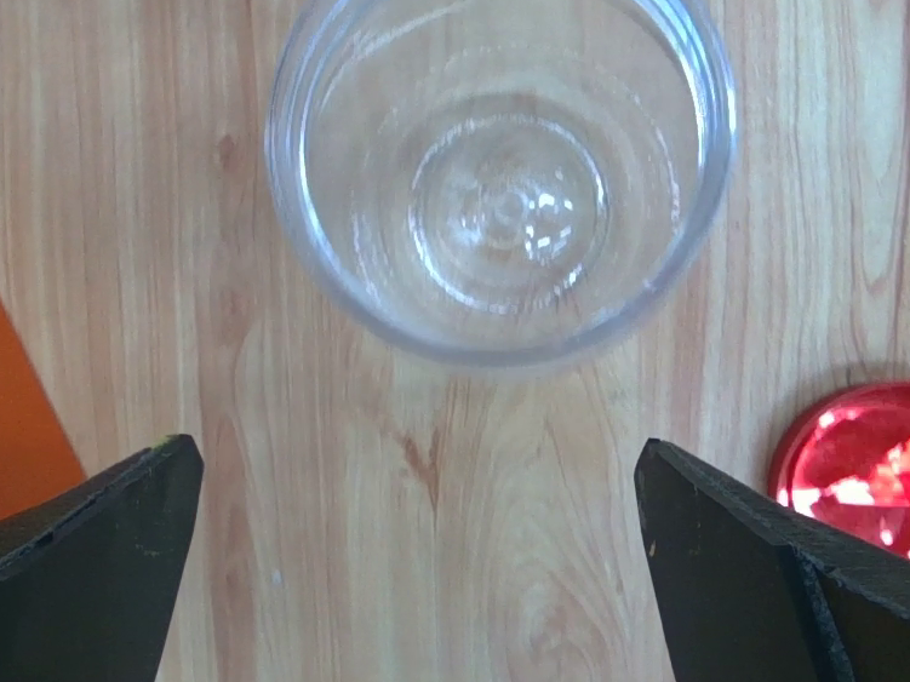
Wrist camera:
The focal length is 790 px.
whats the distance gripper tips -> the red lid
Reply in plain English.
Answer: roughly 153 millimeters
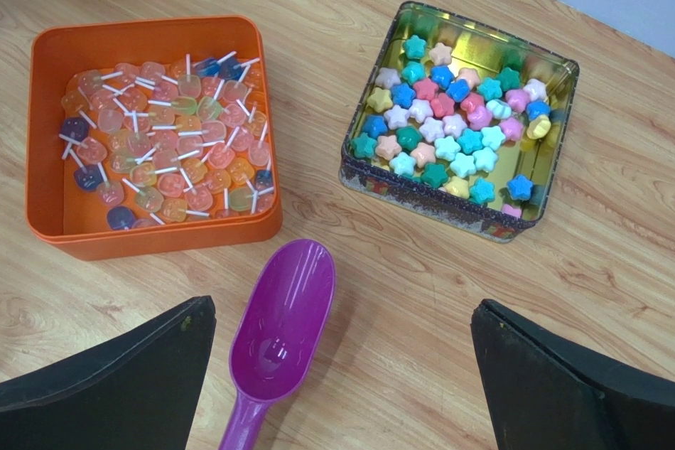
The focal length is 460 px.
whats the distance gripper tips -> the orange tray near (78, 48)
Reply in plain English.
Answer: roughly 385 millimeters
